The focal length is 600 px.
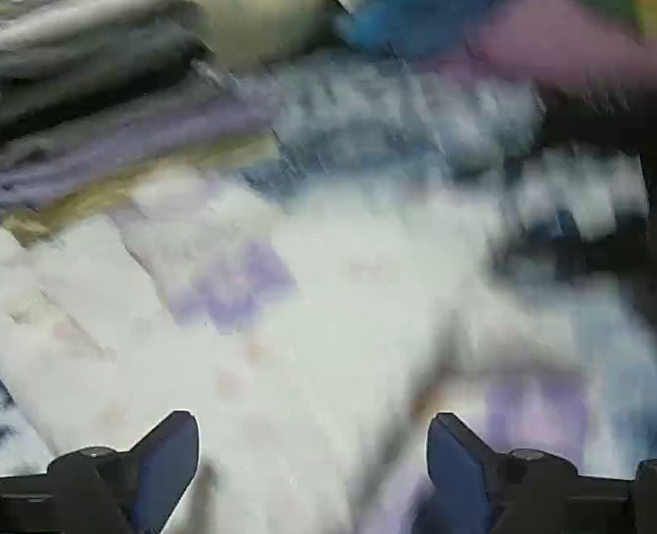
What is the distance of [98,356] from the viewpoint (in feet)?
0.875

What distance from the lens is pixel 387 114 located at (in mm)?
659

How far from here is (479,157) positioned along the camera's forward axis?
0.512 m

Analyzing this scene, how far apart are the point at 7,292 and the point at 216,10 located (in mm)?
649

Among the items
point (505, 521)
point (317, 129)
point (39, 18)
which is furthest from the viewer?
point (317, 129)

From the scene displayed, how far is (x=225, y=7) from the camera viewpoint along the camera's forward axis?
2.764 feet

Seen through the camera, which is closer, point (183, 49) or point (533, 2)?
point (183, 49)

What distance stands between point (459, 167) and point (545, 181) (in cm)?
7.8

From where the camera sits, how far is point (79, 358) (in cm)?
26.6

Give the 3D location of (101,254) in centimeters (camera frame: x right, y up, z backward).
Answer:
(-14.5, 0.8, -36.5)

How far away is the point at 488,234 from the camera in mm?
371

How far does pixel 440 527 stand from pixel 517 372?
0.089 m

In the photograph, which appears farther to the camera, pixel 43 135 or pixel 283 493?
pixel 43 135

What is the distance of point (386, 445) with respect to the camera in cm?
21.0

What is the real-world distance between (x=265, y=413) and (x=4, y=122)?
0.356 m

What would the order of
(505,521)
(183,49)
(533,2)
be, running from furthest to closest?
(533,2), (183,49), (505,521)

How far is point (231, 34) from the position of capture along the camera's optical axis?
2.886ft

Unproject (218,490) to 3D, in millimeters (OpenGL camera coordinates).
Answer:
(-37, -76, -194)

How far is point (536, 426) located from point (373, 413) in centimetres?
6.4

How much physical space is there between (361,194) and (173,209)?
143mm

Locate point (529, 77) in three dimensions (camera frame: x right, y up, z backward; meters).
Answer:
(0.262, 0.247, -0.728)

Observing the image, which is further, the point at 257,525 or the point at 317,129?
the point at 317,129

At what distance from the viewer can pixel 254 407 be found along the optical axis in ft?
0.754
